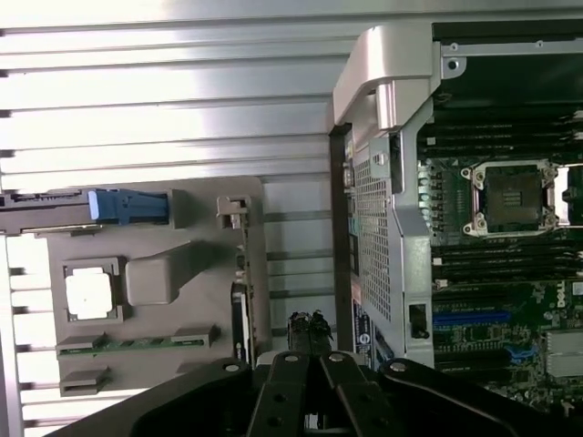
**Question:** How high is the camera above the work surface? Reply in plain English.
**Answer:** The camera is 0.368 m above the work surface.

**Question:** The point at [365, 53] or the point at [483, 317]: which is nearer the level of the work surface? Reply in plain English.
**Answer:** The one that's lower is the point at [483, 317].

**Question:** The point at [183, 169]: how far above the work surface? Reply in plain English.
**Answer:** The point at [183, 169] is 0.000 m above the work surface.

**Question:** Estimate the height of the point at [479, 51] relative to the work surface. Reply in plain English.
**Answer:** The point at [479, 51] is 0.164 m above the work surface.

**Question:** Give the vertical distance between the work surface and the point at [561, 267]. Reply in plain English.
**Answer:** Measured up from the work surface, the point at [561, 267] is at 0.016 m.

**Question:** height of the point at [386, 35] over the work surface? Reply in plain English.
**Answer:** Relative to the work surface, the height of the point at [386, 35] is 0.167 m.

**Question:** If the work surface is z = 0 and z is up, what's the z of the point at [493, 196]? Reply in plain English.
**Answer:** Relative to the work surface, the height of the point at [493, 196] is 0.016 m.

